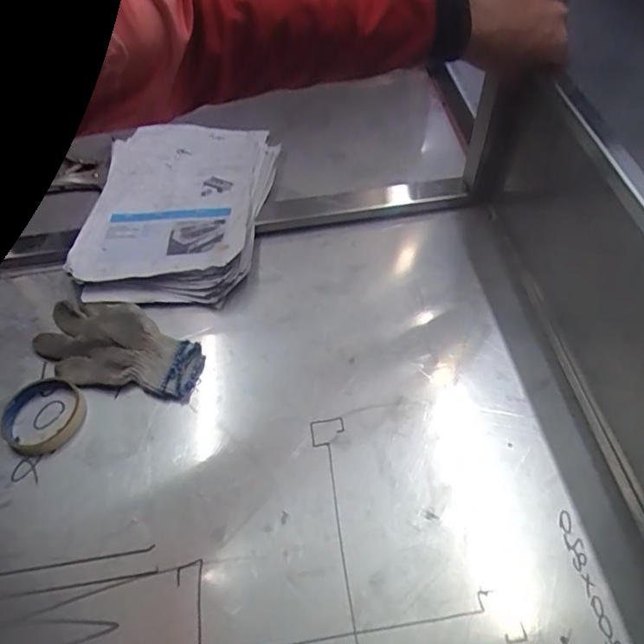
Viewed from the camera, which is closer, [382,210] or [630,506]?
[630,506]

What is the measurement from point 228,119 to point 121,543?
0.650 metres

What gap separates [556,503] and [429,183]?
1.547 ft

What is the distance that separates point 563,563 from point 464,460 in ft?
0.405

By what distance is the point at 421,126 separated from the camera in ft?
2.915

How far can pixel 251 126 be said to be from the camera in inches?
33.47

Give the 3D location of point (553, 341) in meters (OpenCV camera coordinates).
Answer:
(0.264, 0.022, 0.593)

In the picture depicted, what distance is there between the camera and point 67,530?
509mm

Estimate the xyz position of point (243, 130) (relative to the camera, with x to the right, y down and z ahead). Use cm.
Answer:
(-12.7, -31.0, 83.9)

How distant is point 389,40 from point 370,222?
1.031 feet

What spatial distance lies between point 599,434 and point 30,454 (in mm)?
592

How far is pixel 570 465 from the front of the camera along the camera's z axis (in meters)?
0.529

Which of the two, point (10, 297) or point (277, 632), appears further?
point (10, 297)

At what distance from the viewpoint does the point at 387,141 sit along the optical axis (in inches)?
33.86

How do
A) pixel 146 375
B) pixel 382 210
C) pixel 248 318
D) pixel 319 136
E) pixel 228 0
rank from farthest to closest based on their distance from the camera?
1. pixel 319 136
2. pixel 382 210
3. pixel 248 318
4. pixel 146 375
5. pixel 228 0

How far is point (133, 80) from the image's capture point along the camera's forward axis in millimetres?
339

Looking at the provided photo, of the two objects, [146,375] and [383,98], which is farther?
[383,98]

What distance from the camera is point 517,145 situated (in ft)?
2.343

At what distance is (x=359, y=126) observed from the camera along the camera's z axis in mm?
908

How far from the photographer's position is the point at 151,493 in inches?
20.79

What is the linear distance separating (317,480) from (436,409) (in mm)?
151

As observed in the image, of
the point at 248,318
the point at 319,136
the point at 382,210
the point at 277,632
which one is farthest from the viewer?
the point at 319,136

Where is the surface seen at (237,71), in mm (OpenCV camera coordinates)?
(-63, -188, 389)
